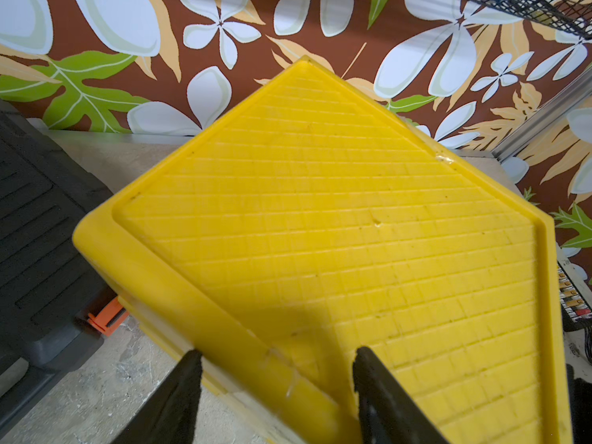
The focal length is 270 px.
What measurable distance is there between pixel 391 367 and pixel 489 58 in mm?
551

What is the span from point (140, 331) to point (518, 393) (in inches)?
11.85

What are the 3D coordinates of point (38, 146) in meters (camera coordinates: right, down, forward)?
(-0.259, -0.072, 0.251)

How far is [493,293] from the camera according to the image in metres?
0.154

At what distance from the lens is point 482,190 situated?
20.2cm

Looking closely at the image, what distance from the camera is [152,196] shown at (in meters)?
0.113

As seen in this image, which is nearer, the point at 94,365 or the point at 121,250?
the point at 121,250

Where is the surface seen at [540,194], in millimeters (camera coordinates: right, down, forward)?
(574, -61, 661)

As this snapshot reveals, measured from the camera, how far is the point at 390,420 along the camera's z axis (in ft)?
0.229

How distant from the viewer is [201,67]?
1.157ft

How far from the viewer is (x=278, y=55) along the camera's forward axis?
36.4cm

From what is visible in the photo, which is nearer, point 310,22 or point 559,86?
point 310,22

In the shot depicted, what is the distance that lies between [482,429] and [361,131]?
159 millimetres

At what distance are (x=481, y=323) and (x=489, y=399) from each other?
0.032 metres

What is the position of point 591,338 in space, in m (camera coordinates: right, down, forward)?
(0.469, 0.174, 0.458)

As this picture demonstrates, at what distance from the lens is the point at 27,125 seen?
0.264 metres

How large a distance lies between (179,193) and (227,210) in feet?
0.075

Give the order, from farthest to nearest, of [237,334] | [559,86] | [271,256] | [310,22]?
[559,86] → [310,22] → [271,256] → [237,334]

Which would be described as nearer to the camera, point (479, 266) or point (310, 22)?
point (479, 266)

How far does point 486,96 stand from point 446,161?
468mm

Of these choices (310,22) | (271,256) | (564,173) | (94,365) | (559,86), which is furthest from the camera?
(564,173)

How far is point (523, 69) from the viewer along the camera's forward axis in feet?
1.661

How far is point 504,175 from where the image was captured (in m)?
0.644
